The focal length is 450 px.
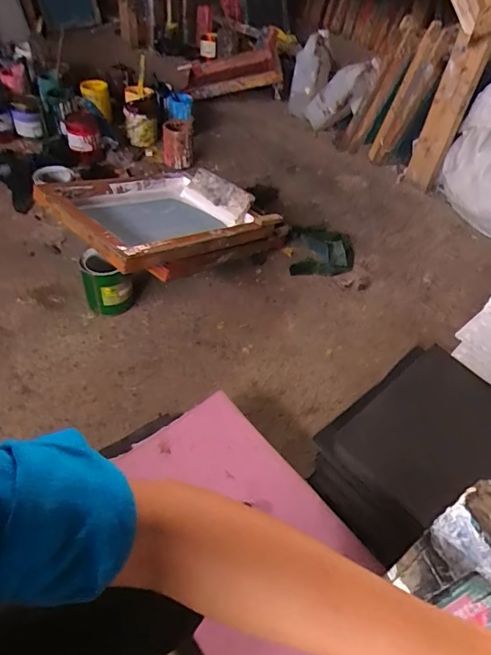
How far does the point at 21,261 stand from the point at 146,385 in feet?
2.074

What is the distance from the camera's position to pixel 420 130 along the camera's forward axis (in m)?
1.578

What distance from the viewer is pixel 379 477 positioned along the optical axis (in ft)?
2.067

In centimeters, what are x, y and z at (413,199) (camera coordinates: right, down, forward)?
(58.5, -44.5, 155.7)

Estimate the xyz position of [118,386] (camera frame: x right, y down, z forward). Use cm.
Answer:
(-26.1, 12.1, 91.9)

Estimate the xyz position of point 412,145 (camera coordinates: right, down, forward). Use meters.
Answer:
(0.613, -0.670, 1.646)

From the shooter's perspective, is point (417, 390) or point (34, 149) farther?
point (34, 149)

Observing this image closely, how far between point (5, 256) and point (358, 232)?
105.6 centimetres

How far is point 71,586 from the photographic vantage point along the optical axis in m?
0.220

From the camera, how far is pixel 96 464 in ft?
0.823

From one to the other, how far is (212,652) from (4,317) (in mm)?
852

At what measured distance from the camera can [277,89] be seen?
201.8 cm

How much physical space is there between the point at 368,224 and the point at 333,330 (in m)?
0.522

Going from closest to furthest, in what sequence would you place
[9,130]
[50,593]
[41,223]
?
1. [50,593]
2. [41,223]
3. [9,130]

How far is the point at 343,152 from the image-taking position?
1785 mm

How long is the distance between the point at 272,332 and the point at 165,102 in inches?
46.01

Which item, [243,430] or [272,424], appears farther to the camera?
[272,424]

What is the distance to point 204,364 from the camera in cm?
97.4

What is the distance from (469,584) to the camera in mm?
337

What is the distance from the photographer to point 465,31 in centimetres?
133.6

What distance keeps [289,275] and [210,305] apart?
0.239m

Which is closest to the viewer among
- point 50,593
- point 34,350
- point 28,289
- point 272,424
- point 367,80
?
point 50,593

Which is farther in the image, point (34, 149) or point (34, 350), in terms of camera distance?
point (34, 149)
